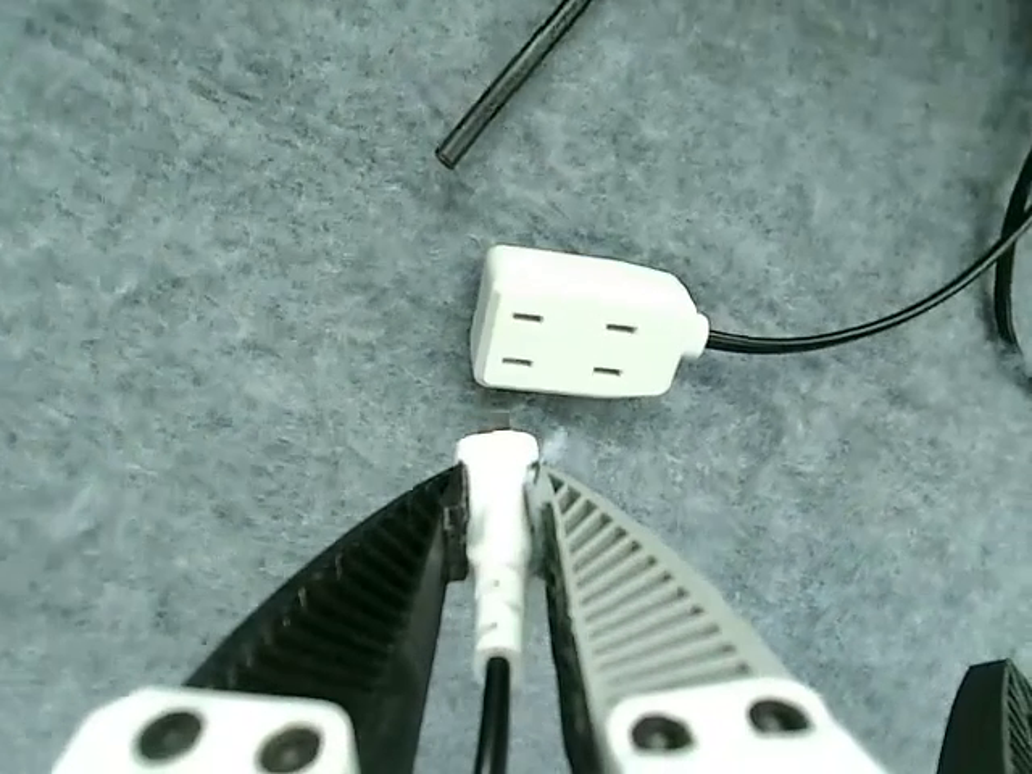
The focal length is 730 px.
Input: Could you tell me the width of the white outlet socket? I need it in cm. Reply in plain English.
Output: For the white outlet socket, the width is 3.3 cm.
Input: What length does the white outlet socket have? I need it in cm. Reply in plain English.
Output: Lengthwise, the white outlet socket comes in at around 5.7 cm.
Input: I want the one farther from the camera, the white two-prong plug or the white outlet socket. Reply in plain English.
Output: Out of the white two-prong plug and the white outlet socket, the one further from the camera is the white outlet socket.
